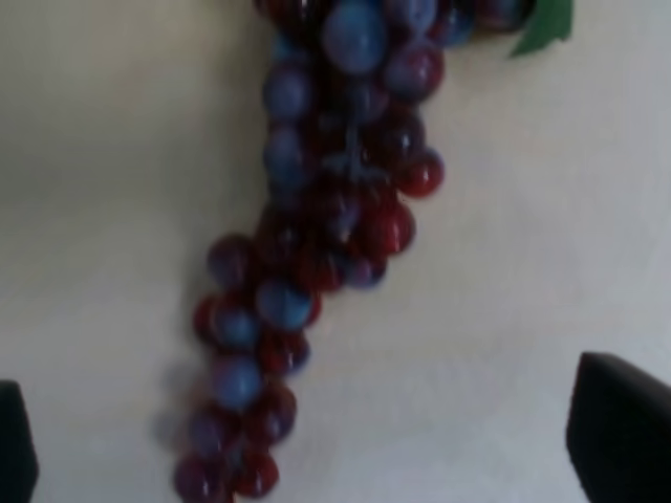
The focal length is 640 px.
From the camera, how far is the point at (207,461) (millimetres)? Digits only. 237
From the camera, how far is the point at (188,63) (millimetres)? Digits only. 237
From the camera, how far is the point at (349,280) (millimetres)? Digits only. 209
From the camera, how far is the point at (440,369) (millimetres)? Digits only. 258
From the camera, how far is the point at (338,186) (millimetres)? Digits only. 202
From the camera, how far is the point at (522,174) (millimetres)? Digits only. 252
